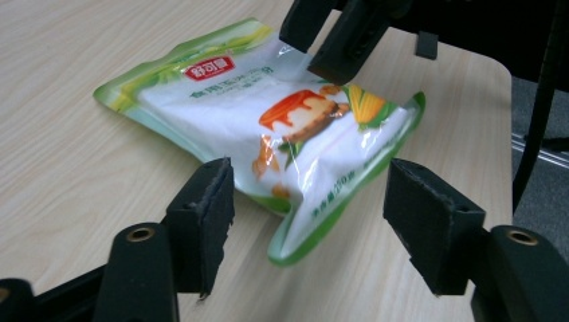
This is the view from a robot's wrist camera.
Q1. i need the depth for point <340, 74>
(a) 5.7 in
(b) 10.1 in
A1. (a)

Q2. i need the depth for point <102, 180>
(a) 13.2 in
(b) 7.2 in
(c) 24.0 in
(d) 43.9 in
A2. (b)

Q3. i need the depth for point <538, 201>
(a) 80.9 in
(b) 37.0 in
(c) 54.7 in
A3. (b)

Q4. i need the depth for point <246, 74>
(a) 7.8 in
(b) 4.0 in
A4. (a)

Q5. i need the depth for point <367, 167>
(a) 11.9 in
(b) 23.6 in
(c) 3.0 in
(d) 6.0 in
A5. (d)

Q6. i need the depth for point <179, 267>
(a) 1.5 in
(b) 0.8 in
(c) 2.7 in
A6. (c)

